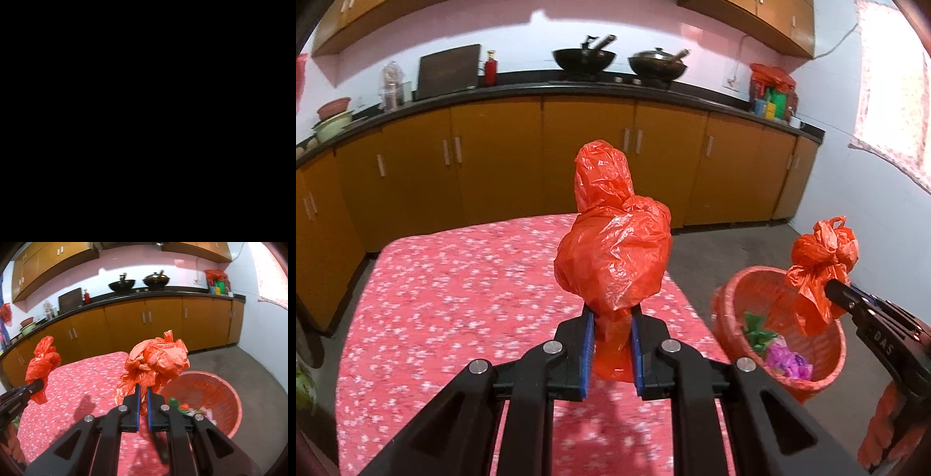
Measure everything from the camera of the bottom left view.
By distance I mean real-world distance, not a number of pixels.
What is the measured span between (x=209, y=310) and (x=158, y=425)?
133.7cm

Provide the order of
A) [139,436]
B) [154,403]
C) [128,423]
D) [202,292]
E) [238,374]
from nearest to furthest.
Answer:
[128,423]
[154,403]
[139,436]
[238,374]
[202,292]

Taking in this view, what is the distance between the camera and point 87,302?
120.7 cm

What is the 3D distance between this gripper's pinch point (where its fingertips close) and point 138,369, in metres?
0.026

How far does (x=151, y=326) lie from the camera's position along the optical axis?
1.036m

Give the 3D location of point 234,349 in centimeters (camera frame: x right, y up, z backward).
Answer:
(142.5, 15.4, -127.9)

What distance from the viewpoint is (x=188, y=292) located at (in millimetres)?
882

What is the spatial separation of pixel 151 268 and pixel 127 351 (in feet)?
3.930

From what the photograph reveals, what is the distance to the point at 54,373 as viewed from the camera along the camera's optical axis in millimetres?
447

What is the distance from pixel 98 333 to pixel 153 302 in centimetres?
61.0

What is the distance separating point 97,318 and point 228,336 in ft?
5.519

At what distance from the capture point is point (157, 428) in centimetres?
6.5

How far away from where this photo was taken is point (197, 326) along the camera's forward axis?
3.610ft

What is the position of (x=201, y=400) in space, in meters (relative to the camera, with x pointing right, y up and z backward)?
(0.238, -0.167, -0.385)

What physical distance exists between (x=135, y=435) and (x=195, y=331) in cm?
121.0

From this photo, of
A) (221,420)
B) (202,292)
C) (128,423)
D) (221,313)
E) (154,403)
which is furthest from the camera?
(202,292)

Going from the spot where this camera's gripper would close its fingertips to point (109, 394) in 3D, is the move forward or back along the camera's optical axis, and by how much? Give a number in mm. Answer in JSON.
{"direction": "forward", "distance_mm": 195}

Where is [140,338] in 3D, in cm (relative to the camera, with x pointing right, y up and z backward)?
(-2.9, 21.3, -108.6)

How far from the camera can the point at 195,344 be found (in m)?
1.225

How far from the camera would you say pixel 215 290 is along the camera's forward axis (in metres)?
1.162

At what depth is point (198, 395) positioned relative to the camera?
0.390 m

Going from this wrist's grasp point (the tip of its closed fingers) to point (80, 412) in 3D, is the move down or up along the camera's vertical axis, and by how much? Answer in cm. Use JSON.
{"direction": "down", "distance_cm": 12.3}

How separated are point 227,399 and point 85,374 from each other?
55.7 centimetres

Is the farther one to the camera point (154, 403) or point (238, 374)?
point (238, 374)

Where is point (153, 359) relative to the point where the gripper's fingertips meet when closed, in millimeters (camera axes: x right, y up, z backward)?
(9, 37, 11)

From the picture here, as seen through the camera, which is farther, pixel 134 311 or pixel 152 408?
pixel 134 311

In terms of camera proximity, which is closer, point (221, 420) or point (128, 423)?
point (128, 423)
